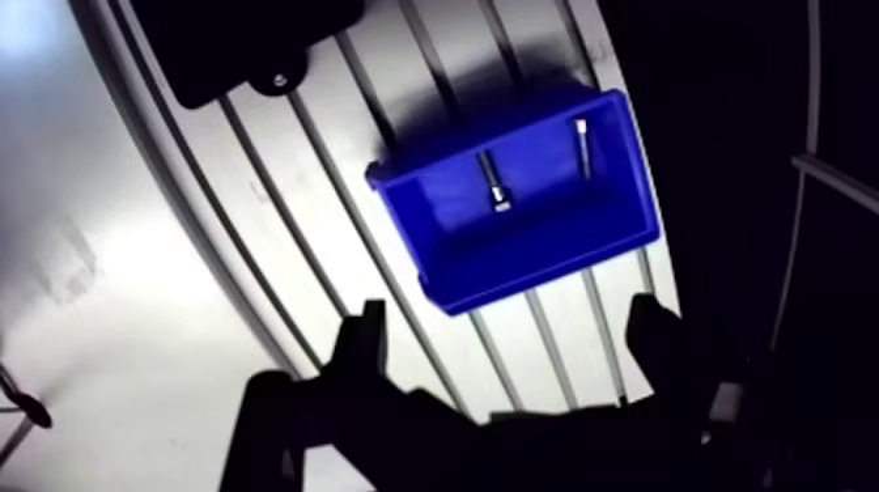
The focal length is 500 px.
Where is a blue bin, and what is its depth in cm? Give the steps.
Pixel: (550, 249)
Edge pixels: (483, 106), (550, 281)
Size in pixels = √((550 - 483)² + (281 - 106)²) = 187 px
True size ≈ 12.9 cm
Distance from the camera = focal length · true size / size in pixels = 500 · 12.9 / 187 = 34.5 cm
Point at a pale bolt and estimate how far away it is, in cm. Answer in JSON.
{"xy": [582, 139], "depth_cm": 33.3}
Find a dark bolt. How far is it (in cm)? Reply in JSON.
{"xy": [493, 181], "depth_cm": 35.1}
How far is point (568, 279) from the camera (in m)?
0.397
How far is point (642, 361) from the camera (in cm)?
15.4
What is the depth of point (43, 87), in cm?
31.9
